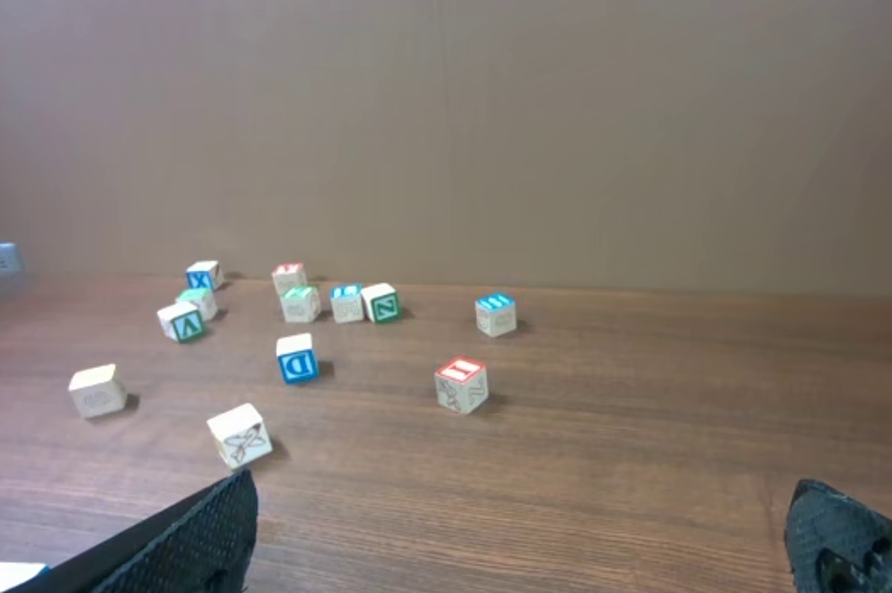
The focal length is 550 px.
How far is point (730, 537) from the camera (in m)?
0.304
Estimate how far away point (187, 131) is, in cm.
64.8
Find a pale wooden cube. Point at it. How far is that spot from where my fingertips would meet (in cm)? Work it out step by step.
Where the fingertips would meet: pixel (521, 504), depth ≈ 9.5 cm
Pale wooden cube: pixel (239, 431), depth ≈ 37.5 cm
Ahead = object depth - fingertip depth = 37.5 - 9.5 = 28.0 cm
Right of the fingertips ≈ -19.3 cm
Down from the fingertips ≈ 5.3 cm
Total distance = sqrt(ahead^2 + right^2 + down^2) = sqrt(28.0^2 + (-19.3)^2 + 5.3^2) = 34.4 cm
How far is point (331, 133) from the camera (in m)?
0.611
